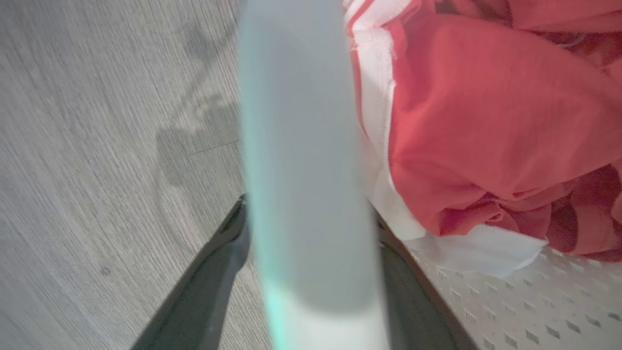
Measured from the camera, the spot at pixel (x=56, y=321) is 24.6 cm away.
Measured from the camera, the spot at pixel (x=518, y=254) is 14.8 cm away.
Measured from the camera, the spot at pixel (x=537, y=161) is 12.4 cm away.
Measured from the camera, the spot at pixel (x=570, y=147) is 12.0 cm away.
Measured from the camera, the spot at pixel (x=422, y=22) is 12.2 cm away.
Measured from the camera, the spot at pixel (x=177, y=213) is 20.5 cm away.
